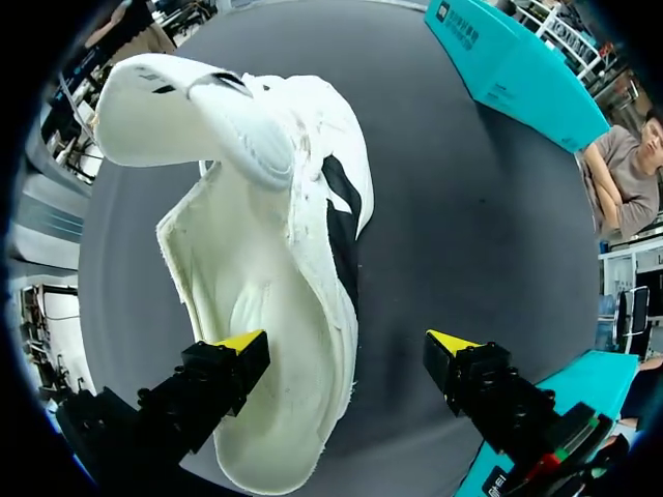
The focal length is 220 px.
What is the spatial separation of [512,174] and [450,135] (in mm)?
97

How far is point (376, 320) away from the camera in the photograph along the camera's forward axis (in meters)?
0.17

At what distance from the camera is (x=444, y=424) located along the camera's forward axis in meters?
0.16

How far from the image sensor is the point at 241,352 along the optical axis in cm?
8.2

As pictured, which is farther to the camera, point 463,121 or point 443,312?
point 463,121

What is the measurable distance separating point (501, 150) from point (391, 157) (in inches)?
6.49

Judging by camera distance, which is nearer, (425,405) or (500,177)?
(425,405)

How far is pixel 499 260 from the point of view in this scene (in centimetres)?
18.4

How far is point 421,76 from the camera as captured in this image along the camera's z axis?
8.54 inches

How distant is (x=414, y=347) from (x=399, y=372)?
2.6 cm

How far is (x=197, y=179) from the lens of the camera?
6.95 inches

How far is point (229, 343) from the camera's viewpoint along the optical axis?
0.09 metres

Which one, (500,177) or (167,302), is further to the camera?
(500,177)

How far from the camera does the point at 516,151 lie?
21.0 cm

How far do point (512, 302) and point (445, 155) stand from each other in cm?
17.2

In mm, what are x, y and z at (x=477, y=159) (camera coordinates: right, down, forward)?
(148, -109, 200)

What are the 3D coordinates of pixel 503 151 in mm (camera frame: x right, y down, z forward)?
(204, -135, 207)

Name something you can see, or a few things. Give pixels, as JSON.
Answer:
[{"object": "shoe", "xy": [270, 260]}]
